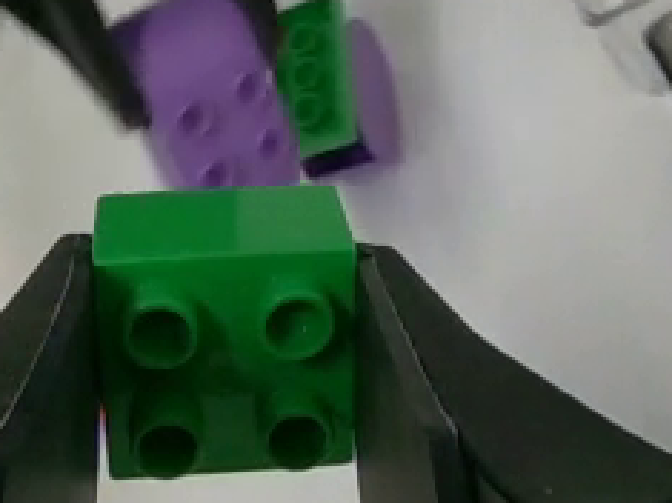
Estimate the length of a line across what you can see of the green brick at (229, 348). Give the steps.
Actual size ≈ 3.5 cm
Opposite edges: (220, 189), (237, 471)
Size in pixels = sqrt((237 - 220)^2 + (471 - 189)^2) = 283 px
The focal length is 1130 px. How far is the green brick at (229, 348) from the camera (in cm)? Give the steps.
Depth = focal length * actual size / size in pixels = 1130 * 3.5 / 283 = 14.0 cm
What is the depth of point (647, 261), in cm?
37.7
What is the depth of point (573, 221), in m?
0.40
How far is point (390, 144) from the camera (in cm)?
44.3
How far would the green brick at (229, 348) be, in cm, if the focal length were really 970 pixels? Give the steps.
Depth = focal length * actual size / size in pixels = 970 * 3.5 / 283 = 12.0 cm
